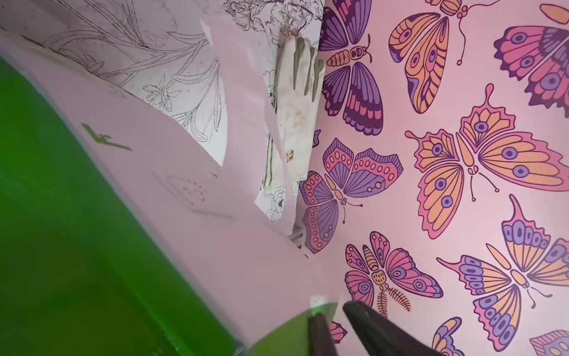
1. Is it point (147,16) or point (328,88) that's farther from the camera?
point (328,88)
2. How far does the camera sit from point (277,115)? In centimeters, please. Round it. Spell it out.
fifty centimetres
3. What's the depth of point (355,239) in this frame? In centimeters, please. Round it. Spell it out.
sixty-two centimetres
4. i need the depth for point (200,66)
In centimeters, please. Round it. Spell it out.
thirty-seven centimetres
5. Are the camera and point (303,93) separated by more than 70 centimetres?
nope
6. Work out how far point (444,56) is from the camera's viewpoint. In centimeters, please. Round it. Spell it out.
forty-seven centimetres
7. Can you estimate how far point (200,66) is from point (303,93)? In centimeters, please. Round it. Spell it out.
twenty-two centimetres
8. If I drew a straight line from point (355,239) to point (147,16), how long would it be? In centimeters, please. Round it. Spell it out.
fifty-two centimetres
